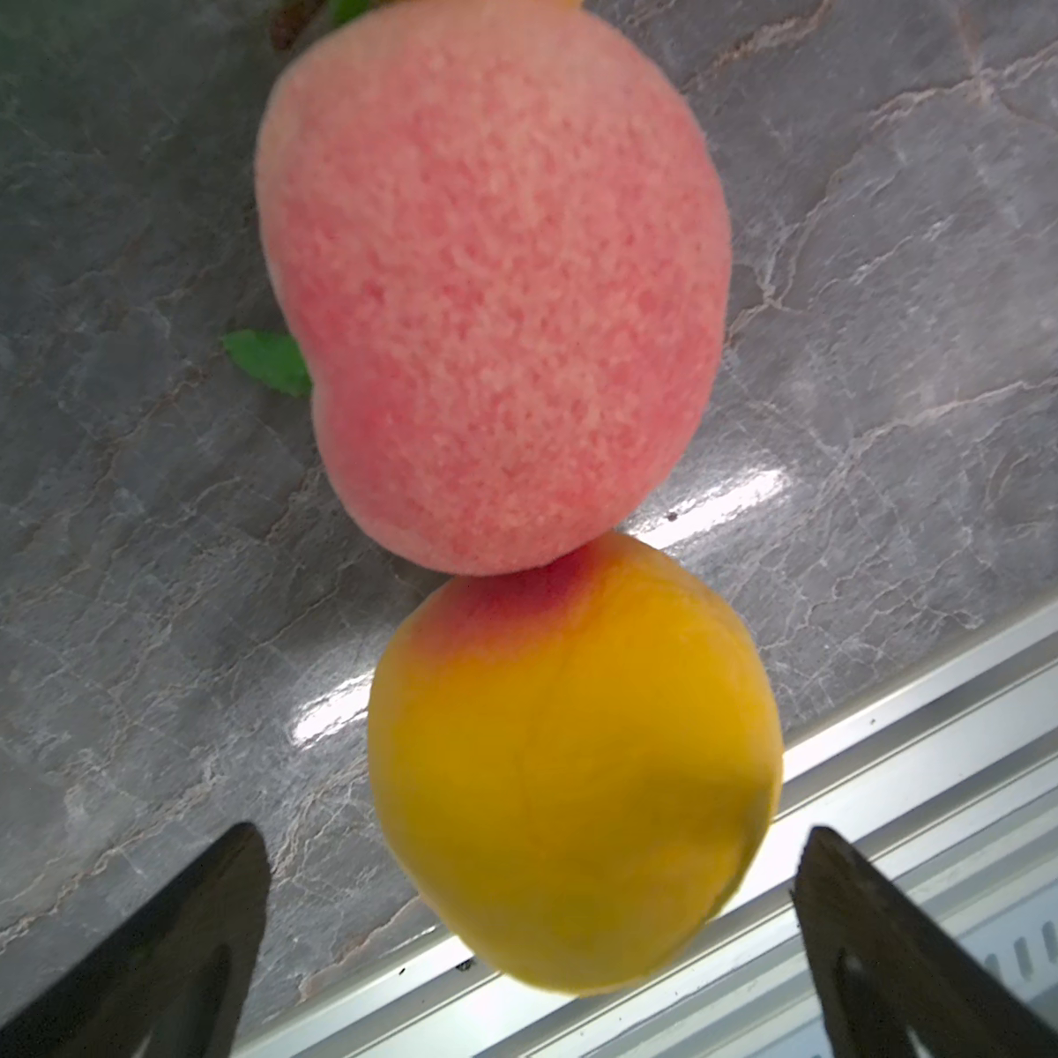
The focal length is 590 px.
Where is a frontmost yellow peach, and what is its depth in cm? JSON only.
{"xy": [577, 721], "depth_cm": 8.6}
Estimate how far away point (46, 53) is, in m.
0.112
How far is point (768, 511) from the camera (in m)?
0.156
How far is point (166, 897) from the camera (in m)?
0.079
